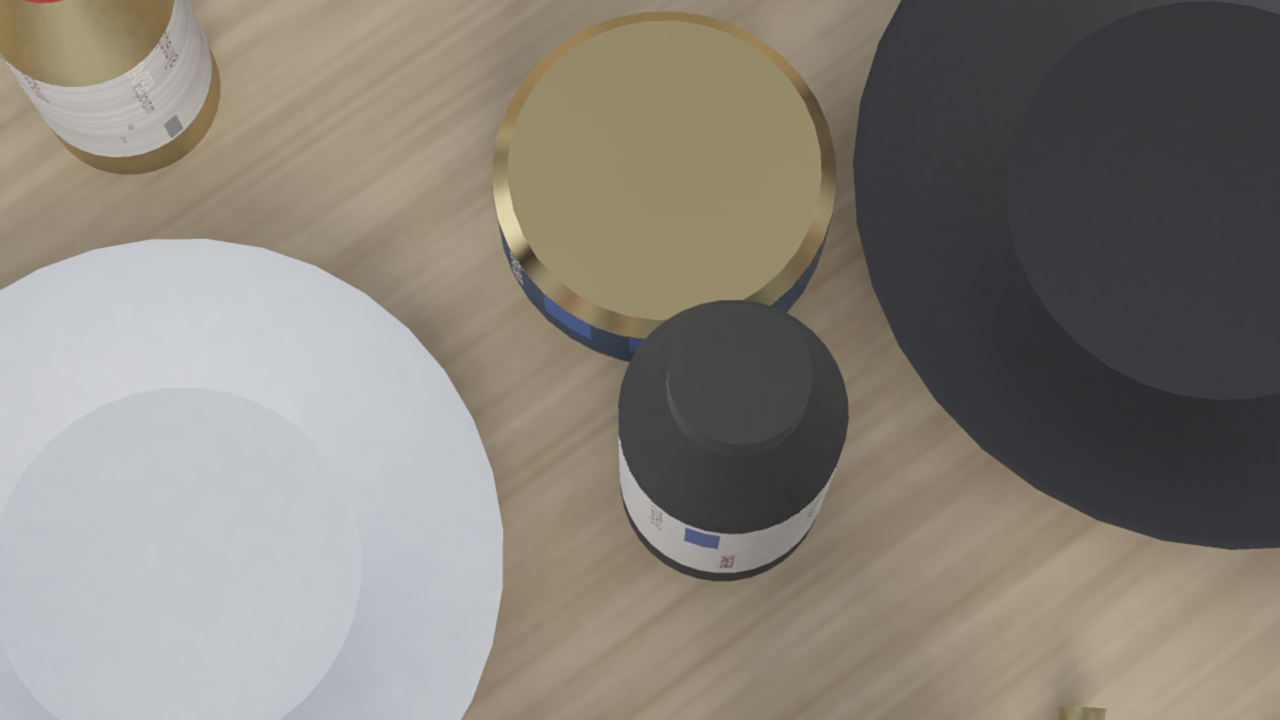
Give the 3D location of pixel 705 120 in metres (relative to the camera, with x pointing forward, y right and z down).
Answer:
(0.624, 0.016, -0.059)

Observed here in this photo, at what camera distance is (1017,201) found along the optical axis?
25.63 inches

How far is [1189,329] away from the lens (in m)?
0.643

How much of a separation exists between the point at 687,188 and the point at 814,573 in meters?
0.101

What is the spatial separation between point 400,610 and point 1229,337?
220mm

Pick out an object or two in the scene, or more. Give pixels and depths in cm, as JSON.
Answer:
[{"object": "bottle", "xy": [729, 438], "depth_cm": 51.9}]

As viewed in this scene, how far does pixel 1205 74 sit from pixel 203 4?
0.863 ft

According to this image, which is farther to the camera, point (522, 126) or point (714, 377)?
point (522, 126)

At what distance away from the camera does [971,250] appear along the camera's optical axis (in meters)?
0.643

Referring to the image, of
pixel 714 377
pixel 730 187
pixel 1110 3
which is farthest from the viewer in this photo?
pixel 1110 3

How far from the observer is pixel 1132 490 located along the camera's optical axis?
0.621 m

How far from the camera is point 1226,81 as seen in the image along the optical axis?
25.94 inches

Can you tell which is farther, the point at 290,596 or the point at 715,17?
the point at 715,17

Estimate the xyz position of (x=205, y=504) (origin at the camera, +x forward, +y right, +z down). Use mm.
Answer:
(632, -108, 36)

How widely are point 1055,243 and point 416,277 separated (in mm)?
164

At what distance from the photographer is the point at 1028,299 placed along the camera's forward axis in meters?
0.644

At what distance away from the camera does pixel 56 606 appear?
626 millimetres

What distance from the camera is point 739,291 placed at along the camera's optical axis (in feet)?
2.012
